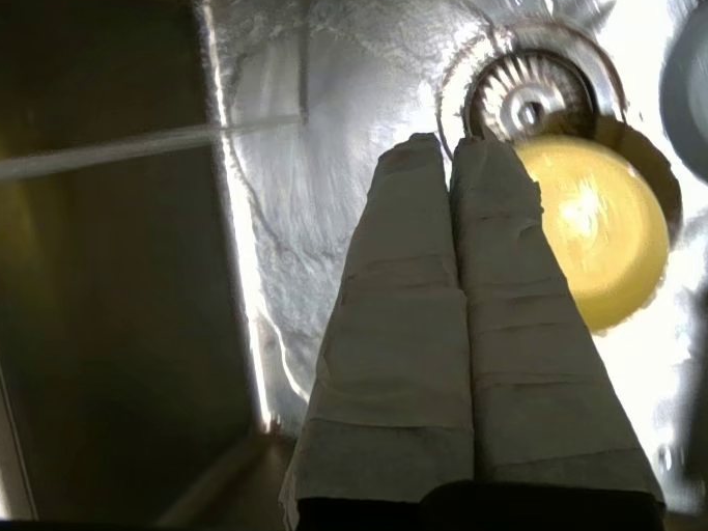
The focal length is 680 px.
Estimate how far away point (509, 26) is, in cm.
39.6
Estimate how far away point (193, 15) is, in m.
0.485
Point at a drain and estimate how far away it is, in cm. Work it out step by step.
Location: (530, 101)
Edge pixels: (469, 98), (589, 91)
Apparent size = √((589 - 469)² + (98 - 91)²) = 120 px
True size ≈ 7.1 cm
Depth = focal length · true size / apparent size = 680 · 7.1 / 120 = 40.2 cm
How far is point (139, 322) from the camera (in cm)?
45.1
